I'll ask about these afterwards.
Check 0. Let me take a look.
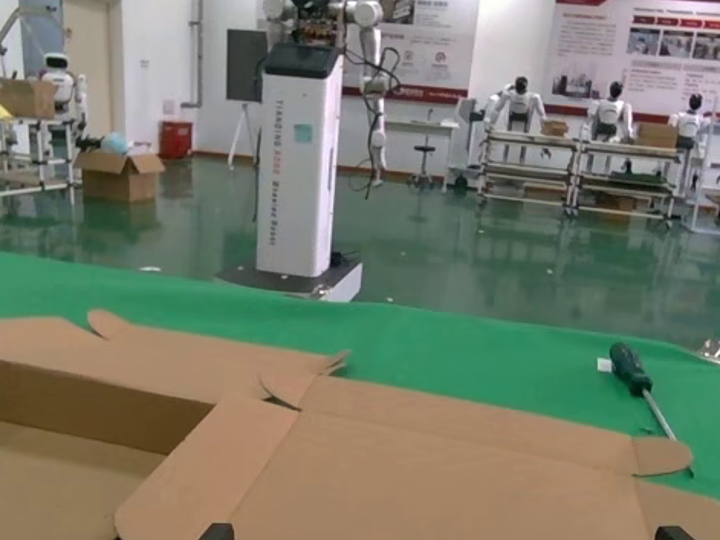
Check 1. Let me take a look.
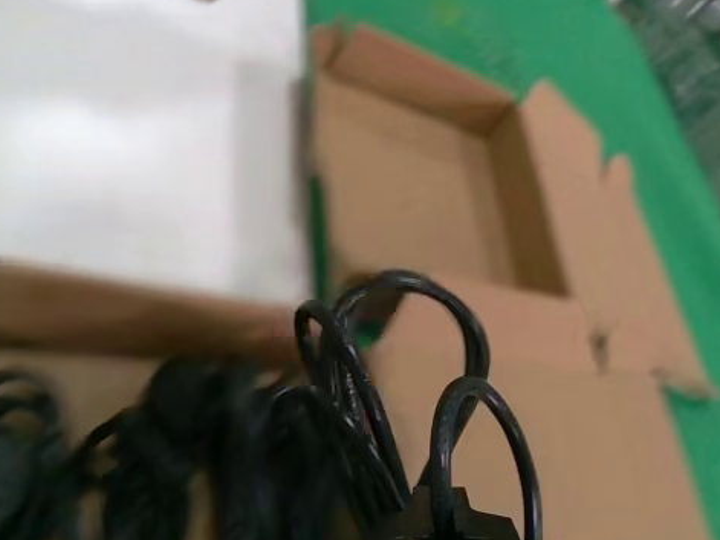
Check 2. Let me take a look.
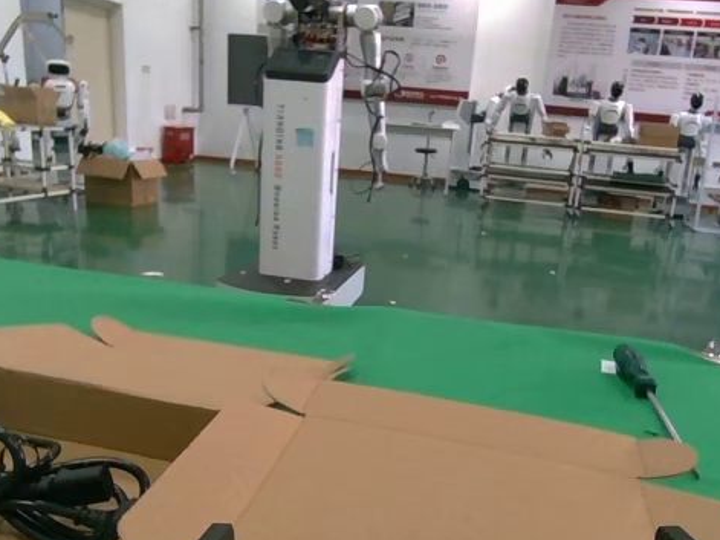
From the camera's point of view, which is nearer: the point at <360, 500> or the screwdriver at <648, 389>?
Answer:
the point at <360, 500>
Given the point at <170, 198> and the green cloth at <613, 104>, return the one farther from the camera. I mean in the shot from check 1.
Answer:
Probably the green cloth at <613, 104>.
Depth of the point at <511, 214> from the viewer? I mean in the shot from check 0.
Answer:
It's about 5.77 m away.
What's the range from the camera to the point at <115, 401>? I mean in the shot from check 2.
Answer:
0.46 m from the camera.
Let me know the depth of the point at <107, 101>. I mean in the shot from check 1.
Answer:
The point at <107, 101> sits about 0.41 m away.
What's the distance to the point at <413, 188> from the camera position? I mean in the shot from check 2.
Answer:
Depth: 6.81 m.
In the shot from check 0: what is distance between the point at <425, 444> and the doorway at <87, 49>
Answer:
Best guess: 6.87 m.
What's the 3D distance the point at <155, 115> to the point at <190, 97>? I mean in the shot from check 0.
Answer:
My estimate is 0.64 m.
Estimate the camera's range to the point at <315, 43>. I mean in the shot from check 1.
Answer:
It's about 0.48 m away.
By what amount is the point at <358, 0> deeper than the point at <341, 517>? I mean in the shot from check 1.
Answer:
Just about 0.33 m.
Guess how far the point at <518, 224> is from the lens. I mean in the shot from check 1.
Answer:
It's about 0.52 m away.
